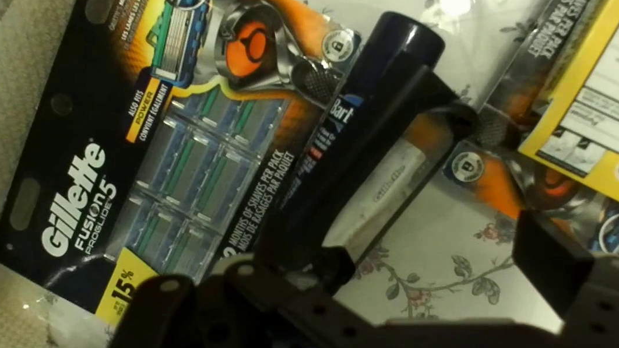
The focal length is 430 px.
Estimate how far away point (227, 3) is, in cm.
19.9
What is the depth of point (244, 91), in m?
0.206
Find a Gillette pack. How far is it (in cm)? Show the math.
Position in the image: (202, 64)
Endpoints: (48, 78), (275, 200)
Span in pixels = √((275 − 48)² + (200 − 78)²) = 258 px
Physical span ≈ 12.9 cm
Depth = focal length × physical span / span in pixels = 430 × 12.9 / 258 = 21.5 cm
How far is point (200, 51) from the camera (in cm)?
20.4
